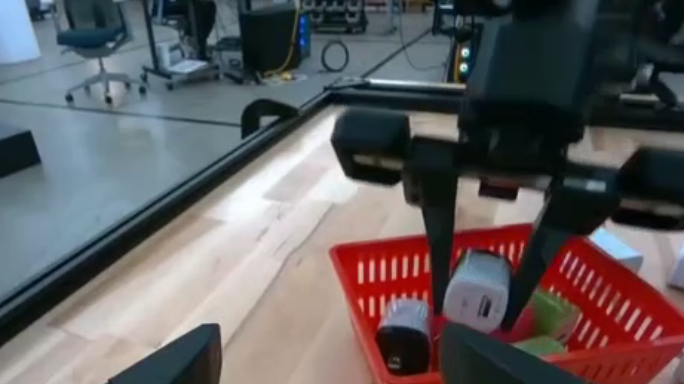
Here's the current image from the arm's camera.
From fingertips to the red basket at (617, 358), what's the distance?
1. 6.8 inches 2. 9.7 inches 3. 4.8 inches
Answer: 1. 6.8 inches
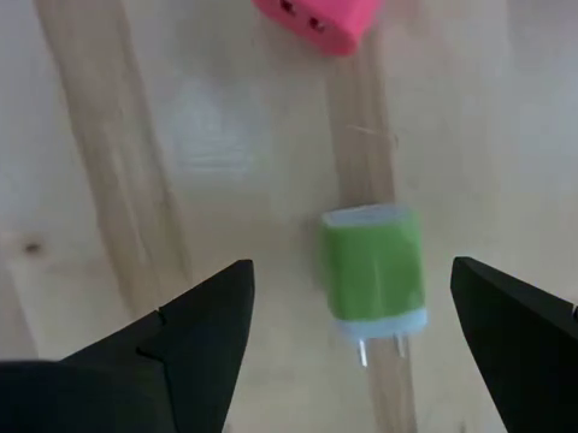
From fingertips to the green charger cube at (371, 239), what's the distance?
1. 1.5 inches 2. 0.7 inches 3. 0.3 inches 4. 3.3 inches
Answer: 2. 0.7 inches
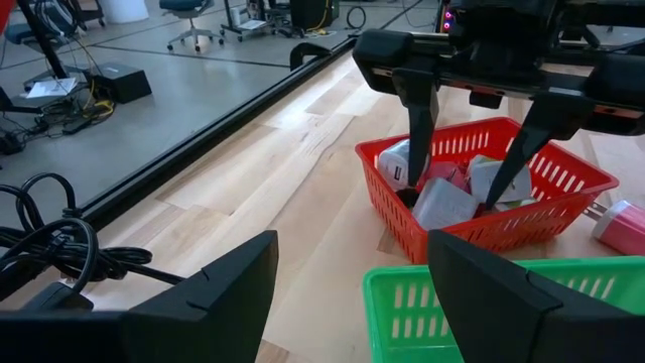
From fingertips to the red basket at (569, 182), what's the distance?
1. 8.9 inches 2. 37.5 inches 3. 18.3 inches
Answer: 1. 8.9 inches
